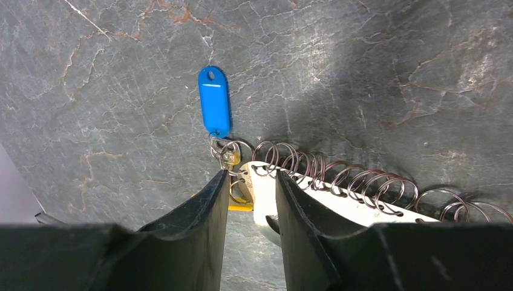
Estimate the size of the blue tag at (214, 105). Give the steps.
True size ≈ 4.8 cm
Edge pixels: (211, 66), (217, 136)
Apparent size = √((217 - 211)² + (136 - 66)²) = 70 px
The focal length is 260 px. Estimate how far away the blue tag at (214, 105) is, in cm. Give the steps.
Depth = focal length · true size / apparent size = 260 · 4.8 / 70 = 17.8 cm
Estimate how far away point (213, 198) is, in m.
0.102
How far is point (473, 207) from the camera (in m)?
0.127
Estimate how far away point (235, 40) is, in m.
0.148
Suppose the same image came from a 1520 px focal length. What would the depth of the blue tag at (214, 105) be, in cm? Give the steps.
Depth = focal length · true size / apparent size = 1520 · 4.8 / 70 = 104.2 cm
